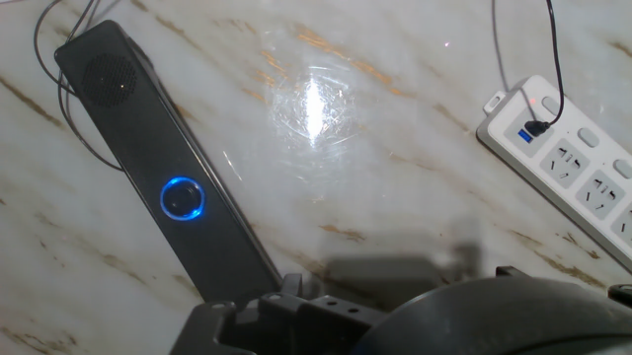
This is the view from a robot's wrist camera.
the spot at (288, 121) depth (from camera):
0.43 m
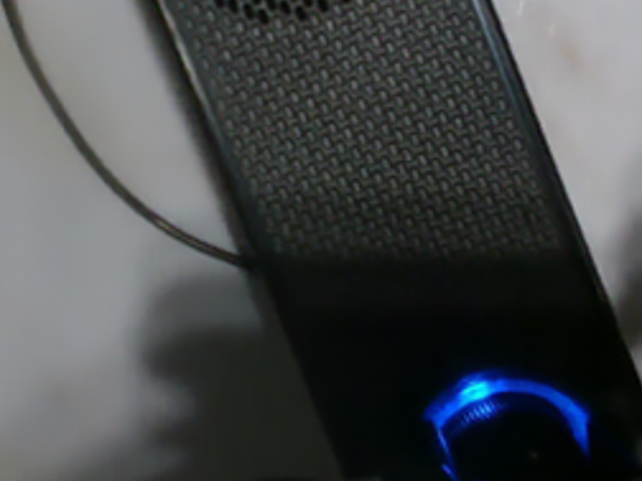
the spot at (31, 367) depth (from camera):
0.28 m
